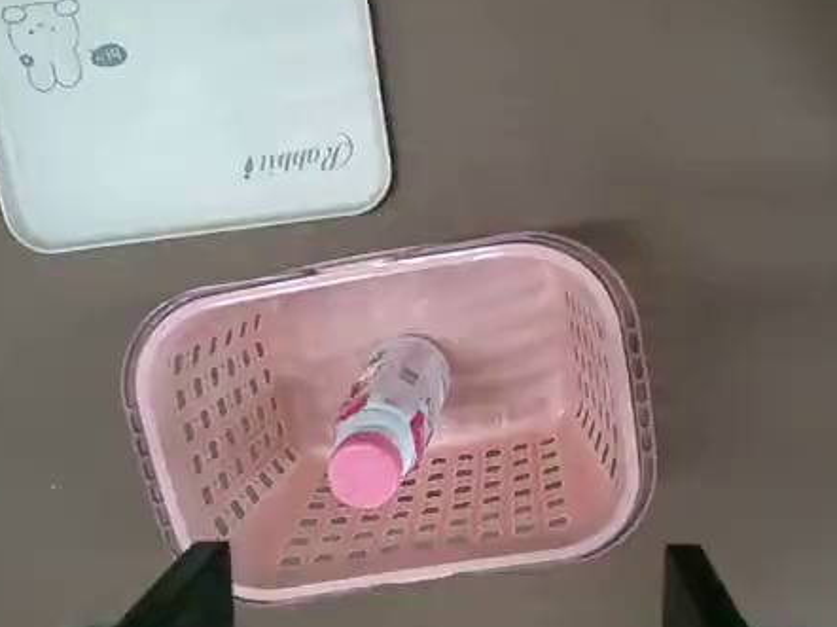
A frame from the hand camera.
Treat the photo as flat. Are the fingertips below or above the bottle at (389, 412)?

below

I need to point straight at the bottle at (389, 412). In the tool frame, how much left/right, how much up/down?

6 cm left and 4 cm down

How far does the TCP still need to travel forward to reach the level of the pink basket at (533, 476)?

36 cm

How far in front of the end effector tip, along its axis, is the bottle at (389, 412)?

27 cm

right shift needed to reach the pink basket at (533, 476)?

yes

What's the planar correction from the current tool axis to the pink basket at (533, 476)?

3 cm right and 11 cm down

